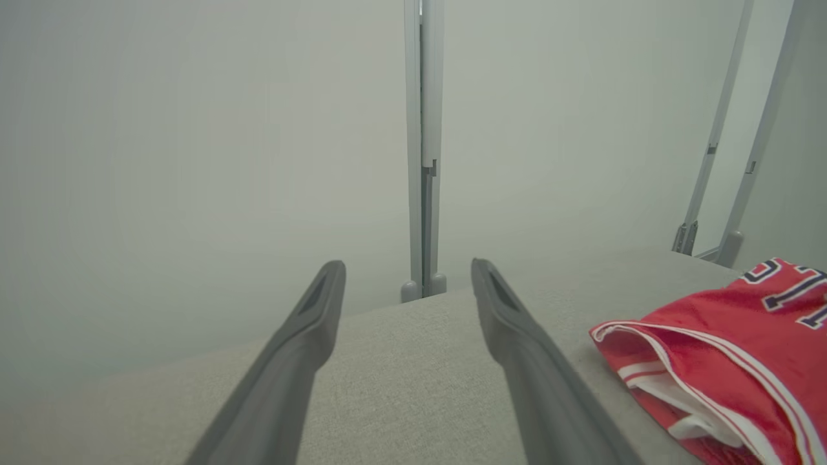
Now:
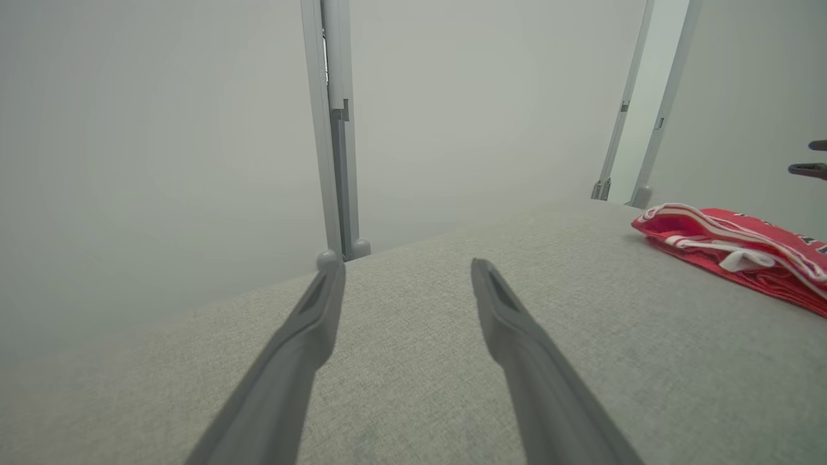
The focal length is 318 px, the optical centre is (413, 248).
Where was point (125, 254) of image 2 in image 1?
[267, 276]
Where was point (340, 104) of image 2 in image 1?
[429, 163]
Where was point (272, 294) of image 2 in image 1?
[382, 318]
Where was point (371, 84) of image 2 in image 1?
[456, 146]
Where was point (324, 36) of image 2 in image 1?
[421, 111]
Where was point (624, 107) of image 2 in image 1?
[711, 149]
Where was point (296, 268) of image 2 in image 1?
[385, 294]
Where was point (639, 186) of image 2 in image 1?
[729, 231]
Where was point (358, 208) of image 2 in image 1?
[438, 246]
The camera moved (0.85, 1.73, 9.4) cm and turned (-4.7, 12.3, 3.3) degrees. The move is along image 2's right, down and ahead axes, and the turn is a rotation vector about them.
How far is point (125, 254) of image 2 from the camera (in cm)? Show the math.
Same point in image 1: (267, 276)
Lens distortion: too large to triangulate
Depth ≈ 40.8 cm
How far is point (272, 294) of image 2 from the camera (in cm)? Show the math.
Same point in image 1: (382, 318)
Lens distortion: small
Corrected for the turn = (382, 318) rotated by (4.7, -12.3, -3.3) degrees = (315, 297)
Disparity in x = 315 - 272 = 43 px
Pixels from centre = 315 - 413 = -98 px
Depth = (focal length * move right - pixels from centre * move ahead) / disparity = (318 * 0.85 - (-98) * 9.4) / 43 = (270.3 - (-921.2)) / 43 = 1191.5 / 43 = 27.7 cm
